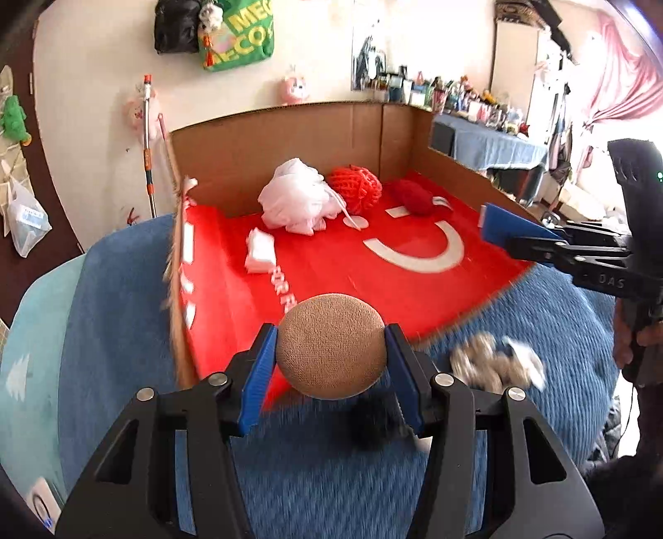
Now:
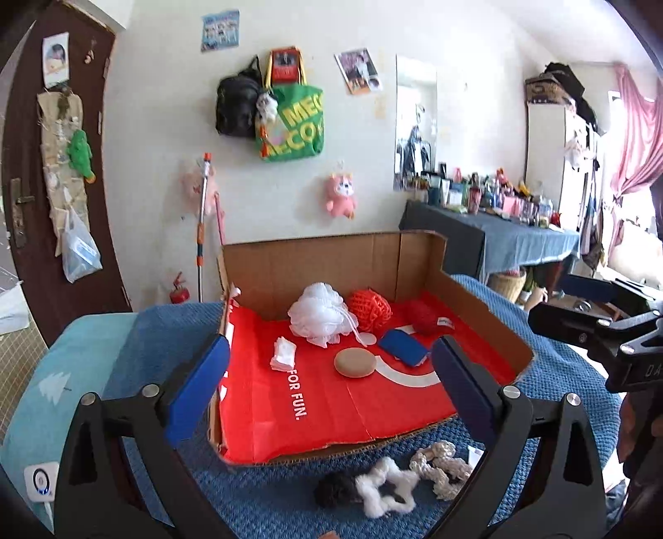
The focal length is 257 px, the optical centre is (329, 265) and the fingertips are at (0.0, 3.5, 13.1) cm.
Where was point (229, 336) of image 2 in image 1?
[188, 239]
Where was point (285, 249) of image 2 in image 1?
[247, 126]
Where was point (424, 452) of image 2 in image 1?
[464, 350]
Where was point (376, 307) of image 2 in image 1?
[365, 182]
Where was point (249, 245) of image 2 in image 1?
[202, 125]
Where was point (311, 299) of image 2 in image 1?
[287, 177]
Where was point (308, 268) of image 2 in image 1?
[278, 146]
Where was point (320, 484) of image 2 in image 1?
[353, 418]
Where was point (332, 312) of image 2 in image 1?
[314, 189]
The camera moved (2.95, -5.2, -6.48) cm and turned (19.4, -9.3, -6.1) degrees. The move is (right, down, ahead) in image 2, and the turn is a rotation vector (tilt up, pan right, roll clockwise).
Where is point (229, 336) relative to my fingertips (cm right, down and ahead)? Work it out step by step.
Match in image 1: (188, 239)
Lens distortion: too large to triangulate
Estimated depth ≈ 31.7 cm
Right of the camera ≈ -13.4 cm
Down from the camera ≈ 9.6 cm
Offset = (right, down, depth) - fingertips = (-13.4, 9.6, 31.7) - (0.0, 3.5, 13.1) = (-13.4, 6.1, 18.6) cm
Would closing now pinch that exact spot? no
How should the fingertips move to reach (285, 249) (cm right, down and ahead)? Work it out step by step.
Match in image 1: (247, 126)
Lens distortion: too large to triangulate
Estimated depth ≈ 37.6 cm
Right of the camera = (x - centre x) · depth / focal length = (285 - 329) · 37.6 / 257 = -6.4 cm
Down from the camera = (y - centre y) · depth / focal length = (249 - 265) · 37.6 / 257 = -2.3 cm
Offset = (right, down, depth) - fingertips = (-6.4, -2.3, 37.6) - (0.0, 3.5, 13.1) = (-6.4, -5.8, 24.5) cm
Would closing now pinch that exact spot? no
